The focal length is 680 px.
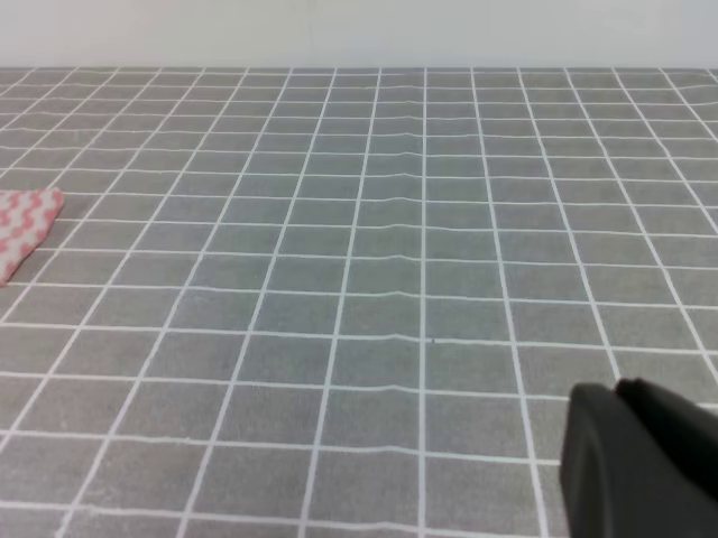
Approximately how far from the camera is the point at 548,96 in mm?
608

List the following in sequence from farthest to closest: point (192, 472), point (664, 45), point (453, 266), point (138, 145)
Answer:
point (664, 45) > point (138, 145) > point (453, 266) > point (192, 472)

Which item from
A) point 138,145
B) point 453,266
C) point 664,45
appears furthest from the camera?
point 664,45

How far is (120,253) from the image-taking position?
415 millimetres

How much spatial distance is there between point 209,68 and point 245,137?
7.06 inches

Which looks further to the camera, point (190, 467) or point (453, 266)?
point (453, 266)

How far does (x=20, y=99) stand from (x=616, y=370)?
1.860ft

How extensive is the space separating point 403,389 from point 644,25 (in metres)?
0.493

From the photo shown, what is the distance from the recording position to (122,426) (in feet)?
0.991

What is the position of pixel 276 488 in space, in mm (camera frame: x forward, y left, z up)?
(273, 28, -80)

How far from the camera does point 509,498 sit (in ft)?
0.879

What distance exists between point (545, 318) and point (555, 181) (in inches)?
6.32

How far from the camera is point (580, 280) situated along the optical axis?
1.262 feet

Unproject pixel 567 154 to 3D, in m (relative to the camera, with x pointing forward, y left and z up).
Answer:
(0.516, -0.166, 0.101)

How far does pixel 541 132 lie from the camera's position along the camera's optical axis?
54.8 centimetres

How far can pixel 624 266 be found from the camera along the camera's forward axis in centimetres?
39.5

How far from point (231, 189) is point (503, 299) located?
21.3cm

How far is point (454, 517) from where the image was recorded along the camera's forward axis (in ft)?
0.858

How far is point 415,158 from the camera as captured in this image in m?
0.517

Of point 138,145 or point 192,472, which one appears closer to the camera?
point 192,472

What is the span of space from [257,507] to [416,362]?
0.107m

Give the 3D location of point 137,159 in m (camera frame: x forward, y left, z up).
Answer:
(0.523, 0.160, 0.098)

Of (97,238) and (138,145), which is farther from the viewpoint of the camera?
(138,145)
